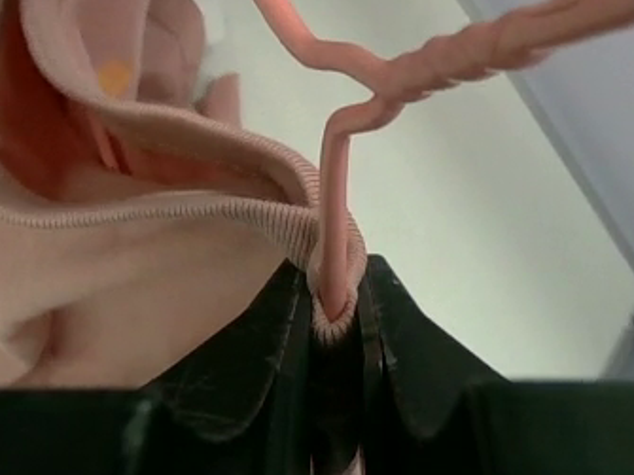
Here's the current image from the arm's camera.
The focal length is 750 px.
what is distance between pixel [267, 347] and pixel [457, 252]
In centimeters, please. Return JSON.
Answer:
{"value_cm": 55.7}
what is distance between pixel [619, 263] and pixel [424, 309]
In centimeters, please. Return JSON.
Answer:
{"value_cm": 27.0}
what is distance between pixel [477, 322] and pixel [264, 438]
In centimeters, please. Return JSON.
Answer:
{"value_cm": 59.4}
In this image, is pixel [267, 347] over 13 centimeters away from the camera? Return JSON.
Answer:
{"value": false}
